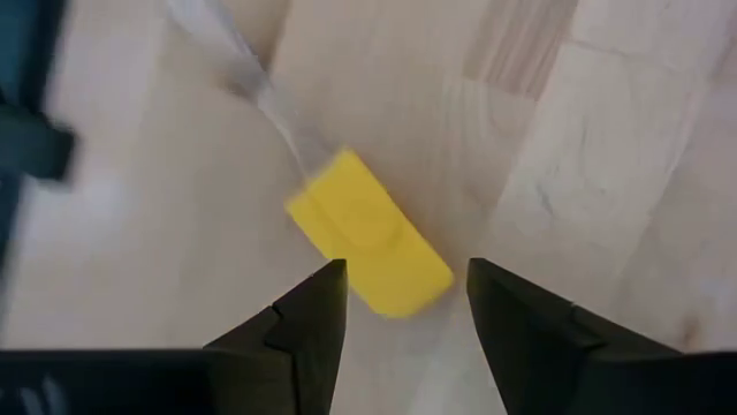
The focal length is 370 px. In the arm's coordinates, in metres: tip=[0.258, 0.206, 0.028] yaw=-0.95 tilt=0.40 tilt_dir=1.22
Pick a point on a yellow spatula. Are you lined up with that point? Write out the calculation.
Yellow spatula: at (369, 235)
Spot straight below the gripper: (415, 265)
Gap right in the picture ≈ -0.014 m
Gap up in the picture ≈ 0.009 m
Picture right, in the arm's axes = (cos(yaw), sin(yaw)) = (cos(-0.95), sin(-0.95)) = (0.582, -0.813)
Picture up, in the arm's axes = (-sin(yaw), cos(yaw)) = (0.813, 0.582)
Move = gap right × picture right + gap up × picture up = -0.014 × (0.582, -0.813) + 0.009 × (0.813, 0.582) = (-0.001, 0.017) m
Target = tip + move = (0.258, 0.206) + (-0.001, 0.017) = (0.257, 0.223) m
Distance to move = √((-0.001)² + 0.017²) = 0.017 m
Lined up (within 0.02 m)? 0.017 < 0.02, so yes
